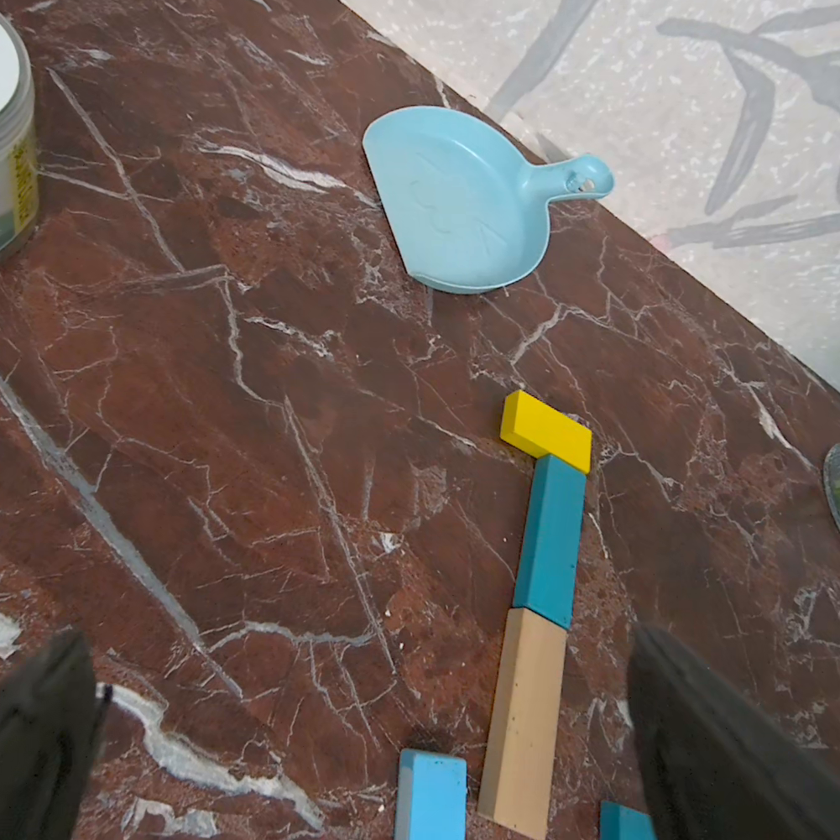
Q: To point my fingers straight at the tan bar at (524,719), up or down in my image?
A: Down, as the camera sees it.
Q: what's the forward distance to the tan bar at (524,719) from the fingertips along the gripper's pointing direction
A: Roughly 10.9 centimeters.
Q: Teleop check — nudging the hand 8 centimeters forward, would it still be short of the teal bar at (550,540)?
A: Yes.
Q: Align with the teal bar at (550,540): left or right?
A: Right, no doubt.
Q: Right or left: which way to slide the gripper toward the tan bar at (524,719)?
A: Right!
